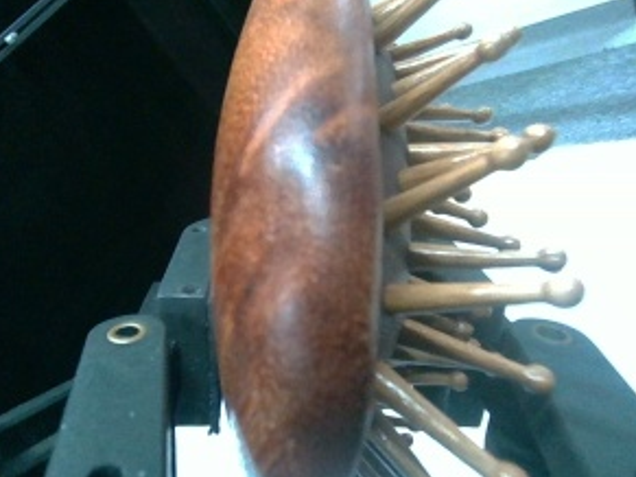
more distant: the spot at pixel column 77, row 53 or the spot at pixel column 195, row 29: The spot at pixel column 195, row 29.
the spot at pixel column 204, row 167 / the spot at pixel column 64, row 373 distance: 69 centimeters.
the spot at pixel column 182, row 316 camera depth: 8 centimeters.
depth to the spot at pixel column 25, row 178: 104 centimeters.
